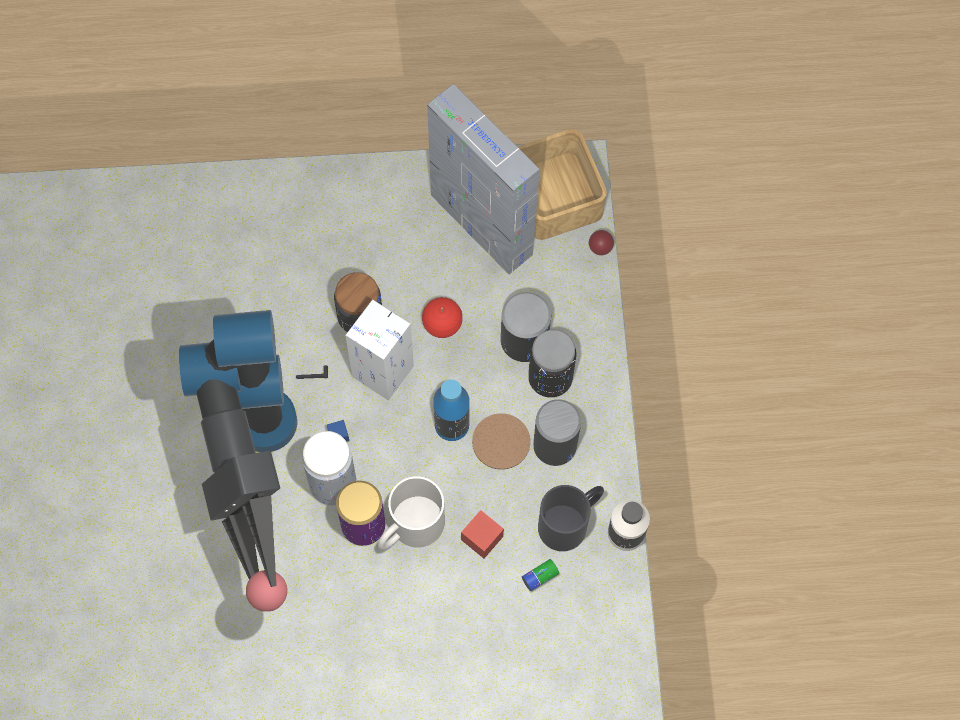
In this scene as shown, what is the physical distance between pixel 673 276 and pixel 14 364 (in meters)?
1.545

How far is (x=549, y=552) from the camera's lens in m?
2.806

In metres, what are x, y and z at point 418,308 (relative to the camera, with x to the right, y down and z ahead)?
(-0.095, -0.080, 2.941)

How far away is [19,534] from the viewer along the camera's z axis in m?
2.810

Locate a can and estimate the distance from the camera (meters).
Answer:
(556, 432), 2.743 meters

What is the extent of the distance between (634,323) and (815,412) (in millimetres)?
411

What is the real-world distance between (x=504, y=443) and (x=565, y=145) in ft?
1.633

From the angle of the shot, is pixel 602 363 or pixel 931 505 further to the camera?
pixel 931 505

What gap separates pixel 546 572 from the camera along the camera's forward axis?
276.9 cm

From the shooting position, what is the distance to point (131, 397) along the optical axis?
288.7 cm

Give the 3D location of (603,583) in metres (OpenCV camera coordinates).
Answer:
(0.182, 0.329, 2.790)

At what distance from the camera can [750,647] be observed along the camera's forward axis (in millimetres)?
3683

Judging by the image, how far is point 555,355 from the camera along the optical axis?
2.782 meters

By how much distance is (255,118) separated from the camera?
13.386 ft

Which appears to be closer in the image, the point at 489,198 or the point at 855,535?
the point at 489,198

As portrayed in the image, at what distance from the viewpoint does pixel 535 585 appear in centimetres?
276.7

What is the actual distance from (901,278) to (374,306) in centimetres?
159.3

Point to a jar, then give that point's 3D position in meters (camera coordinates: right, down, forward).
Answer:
[354,297], at (-0.188, -0.094, 2.843)

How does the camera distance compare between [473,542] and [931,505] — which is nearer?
[473,542]
